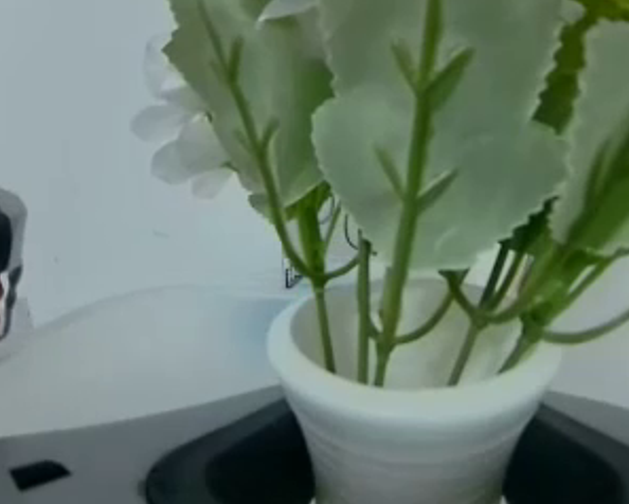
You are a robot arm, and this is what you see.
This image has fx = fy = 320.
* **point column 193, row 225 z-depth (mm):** 665
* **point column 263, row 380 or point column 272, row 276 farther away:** point column 272, row 276
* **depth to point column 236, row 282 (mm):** 708
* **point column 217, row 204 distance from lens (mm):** 664
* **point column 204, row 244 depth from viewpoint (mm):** 678
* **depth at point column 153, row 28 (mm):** 562
